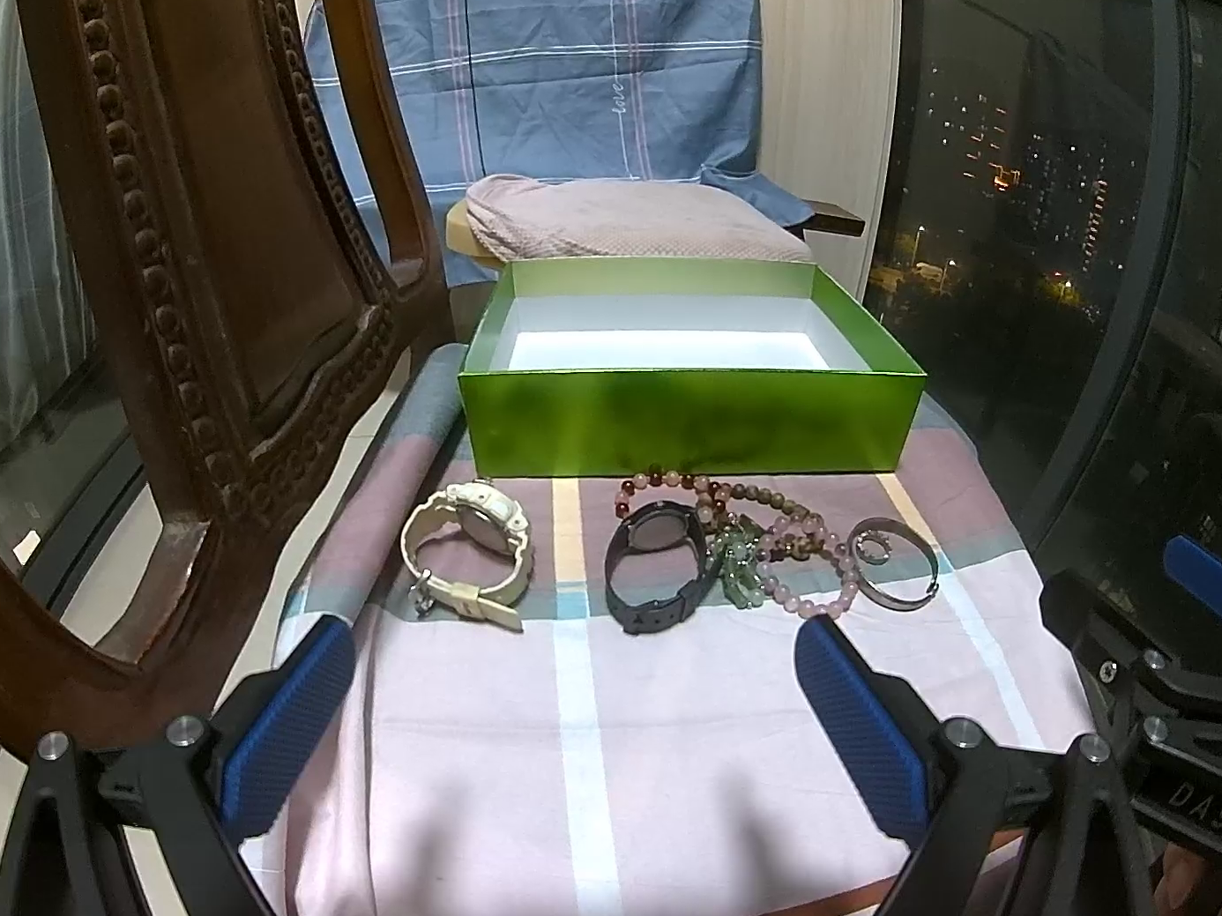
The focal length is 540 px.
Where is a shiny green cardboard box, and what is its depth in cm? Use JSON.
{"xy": [771, 339], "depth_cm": 45.1}
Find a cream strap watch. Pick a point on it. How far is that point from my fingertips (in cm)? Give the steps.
Where the fingertips would meet: at (570, 605), depth ≈ 13.1 cm
Cream strap watch: at (491, 518), depth ≈ 25.5 cm
Ahead = object depth − fingertip depth = 25.5 − 13.1 = 12.4 cm
Right of the fingertips ≈ -3.8 cm
Down from the fingertips ≈ -0.9 cm
Distance = √(ahead² + right² + down²) = √(12.4² + (-3.8)² + (-0.9)²) = 13.0 cm
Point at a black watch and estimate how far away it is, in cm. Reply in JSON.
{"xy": [658, 526], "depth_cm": 26.6}
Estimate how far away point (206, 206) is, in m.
0.16
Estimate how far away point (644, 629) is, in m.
0.23
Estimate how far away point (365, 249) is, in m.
0.28
